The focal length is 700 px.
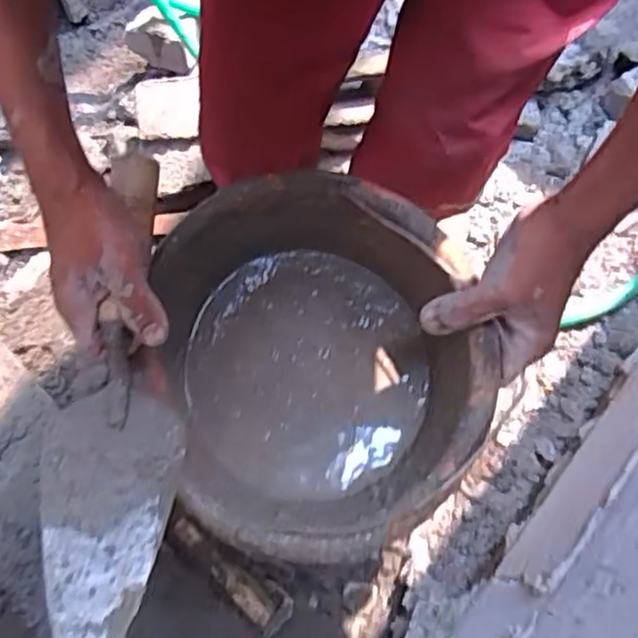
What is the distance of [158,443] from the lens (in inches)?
18.10

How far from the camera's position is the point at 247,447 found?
536 mm

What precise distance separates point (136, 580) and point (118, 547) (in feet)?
0.07

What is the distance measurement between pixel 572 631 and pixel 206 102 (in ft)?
1.48

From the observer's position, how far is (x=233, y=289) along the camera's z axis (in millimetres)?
576

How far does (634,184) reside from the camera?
0.43 meters

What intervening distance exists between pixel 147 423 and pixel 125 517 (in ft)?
0.19

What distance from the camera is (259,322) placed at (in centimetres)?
57.1

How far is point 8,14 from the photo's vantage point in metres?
0.36

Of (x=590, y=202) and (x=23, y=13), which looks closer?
(x=23, y=13)

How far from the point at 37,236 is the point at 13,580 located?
0.47m

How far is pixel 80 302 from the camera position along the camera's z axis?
42.0 centimetres

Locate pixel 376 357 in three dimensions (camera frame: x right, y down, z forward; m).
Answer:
(0.042, 0.028, 0.569)

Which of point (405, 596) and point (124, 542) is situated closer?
point (124, 542)

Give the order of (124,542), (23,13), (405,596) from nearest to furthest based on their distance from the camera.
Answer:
1. (23,13)
2. (124,542)
3. (405,596)

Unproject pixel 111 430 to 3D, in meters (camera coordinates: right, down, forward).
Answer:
(-0.136, 0.072, 0.458)

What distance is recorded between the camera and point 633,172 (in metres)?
0.42

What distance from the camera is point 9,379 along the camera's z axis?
2.966ft

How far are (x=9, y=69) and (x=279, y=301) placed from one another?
0.928 ft

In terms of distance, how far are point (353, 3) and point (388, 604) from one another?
0.69 metres

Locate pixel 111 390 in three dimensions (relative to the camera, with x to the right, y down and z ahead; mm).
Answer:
(-139, 47, 465)

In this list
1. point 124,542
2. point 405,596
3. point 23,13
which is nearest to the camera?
point 23,13
